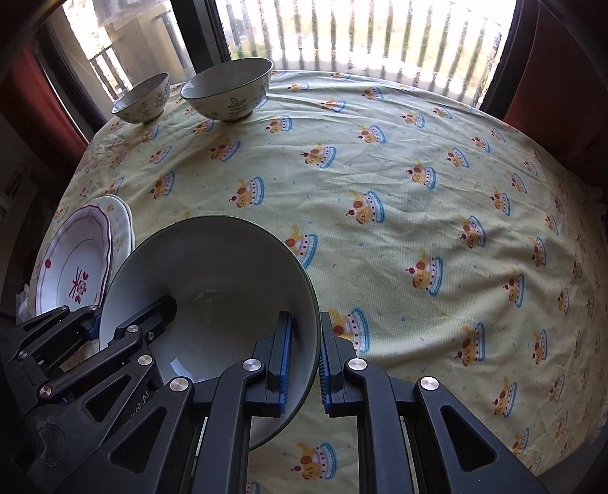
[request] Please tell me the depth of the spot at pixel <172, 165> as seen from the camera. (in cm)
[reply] I'd say 24.9 centimetres.
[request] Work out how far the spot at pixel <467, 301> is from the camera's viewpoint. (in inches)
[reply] Its depth is about 6.7 inches.
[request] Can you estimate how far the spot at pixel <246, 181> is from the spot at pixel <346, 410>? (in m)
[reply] Just about 0.225 metres.
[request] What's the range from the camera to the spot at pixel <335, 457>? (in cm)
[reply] Approximately 13.4 centimetres.
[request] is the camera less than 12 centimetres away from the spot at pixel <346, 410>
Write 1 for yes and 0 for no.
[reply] 1
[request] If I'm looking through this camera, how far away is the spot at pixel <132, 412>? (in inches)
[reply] The depth is 2.0 inches.
